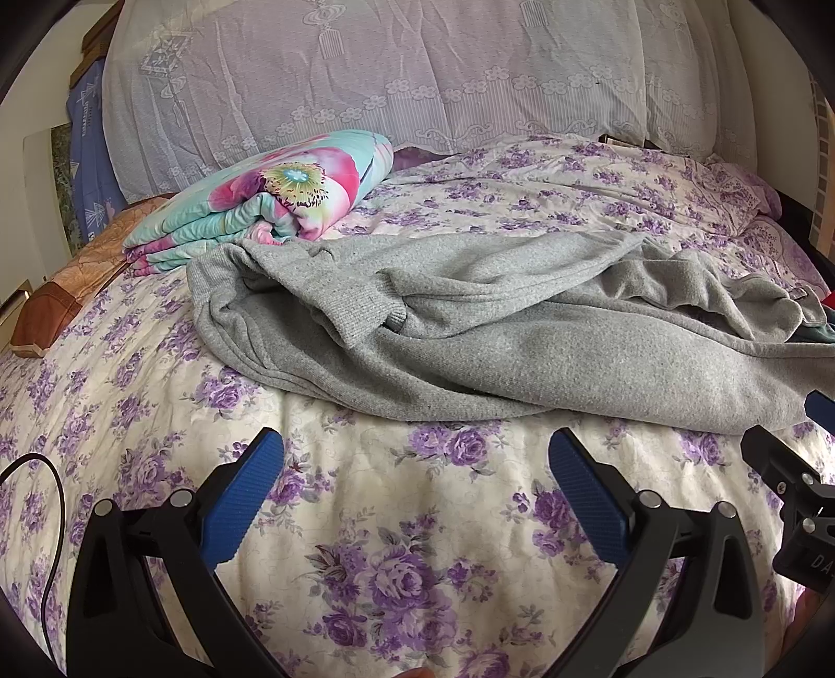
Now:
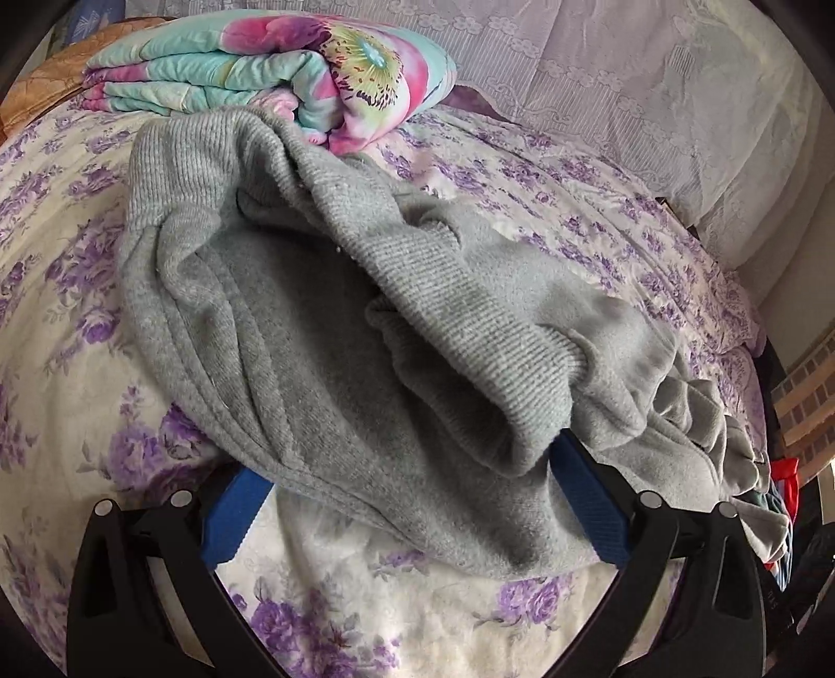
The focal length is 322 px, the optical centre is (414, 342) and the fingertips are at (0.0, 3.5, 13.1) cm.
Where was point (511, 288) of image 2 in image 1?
[400, 262]
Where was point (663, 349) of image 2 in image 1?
[603, 247]
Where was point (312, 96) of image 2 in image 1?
[275, 218]
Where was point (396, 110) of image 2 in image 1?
[333, 200]
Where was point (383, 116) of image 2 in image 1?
[322, 209]
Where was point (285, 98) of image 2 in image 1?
[262, 226]
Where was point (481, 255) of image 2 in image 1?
[373, 254]
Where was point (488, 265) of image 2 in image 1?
[374, 257]
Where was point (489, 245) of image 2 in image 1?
[384, 247]
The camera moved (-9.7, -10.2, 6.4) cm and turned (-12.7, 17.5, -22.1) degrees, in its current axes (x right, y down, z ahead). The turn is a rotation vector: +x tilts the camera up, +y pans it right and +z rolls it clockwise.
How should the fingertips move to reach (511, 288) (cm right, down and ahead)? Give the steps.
Match in image 1: (400, 262)
Lens distortion: small
Corrected for the turn = (400, 262) rotated by (12.7, -17.5, 22.1) degrees = (345, 156)
Parallax in x = 345 − 511 = -166 px
Pixels from centre = 345 − 414 = -69 px
Depth = (focal length × move right − pixels from centre × move ahead) ÷ parallax = (322 × (-9.7) − (-69) × 6.4) ÷ (-166) = (-3123.4 − (-441.6)) ÷ (-166) = -2681.8 ÷ (-166) = 16.2 cm
Right of the camera ≈ 5.0 cm
Down from the camera ≈ -2.8 cm
Offset = (right, down, depth) − fingertips = (5.0, -2.8, 16.2) − (0.0, 3.5, 13.1) = (5.0, -6.3, 3.1) cm
Would closing now pinch that exact spot? no
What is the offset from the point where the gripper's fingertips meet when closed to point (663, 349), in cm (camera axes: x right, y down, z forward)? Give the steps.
Match in image 1: (603, 247)
Lens distortion: too large to triangulate
Estimated depth ≈ 23.5 cm
Right of the camera ≈ 23.2 cm
Down from the camera ≈ 0.7 cm
Offset = (right, down, depth) − fingertips = (23.2, 0.7, 23.5) − (0.0, 3.5, 13.1) = (23.2, -2.8, 10.4) cm
Would closing now pinch that exact spot? no
